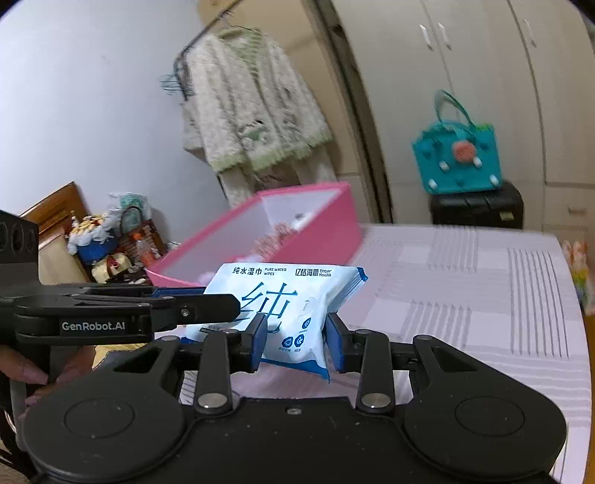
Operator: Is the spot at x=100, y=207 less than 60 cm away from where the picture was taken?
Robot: no
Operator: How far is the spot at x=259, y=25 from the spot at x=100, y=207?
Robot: Roughly 123.7 cm in a straight line.
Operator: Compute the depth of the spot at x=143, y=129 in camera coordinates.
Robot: I'd estimate 121.9 cm.
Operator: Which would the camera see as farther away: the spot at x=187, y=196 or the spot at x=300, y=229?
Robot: Probably the spot at x=187, y=196.
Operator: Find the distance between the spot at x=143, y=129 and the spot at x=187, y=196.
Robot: Somewhere around 47.9 cm.
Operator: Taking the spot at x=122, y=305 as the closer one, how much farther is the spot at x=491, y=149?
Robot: That's about 55.6 cm.
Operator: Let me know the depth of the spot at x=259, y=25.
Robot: 104.3 cm or so.
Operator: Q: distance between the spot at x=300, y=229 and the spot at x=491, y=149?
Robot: Around 77.9 cm, point to point.
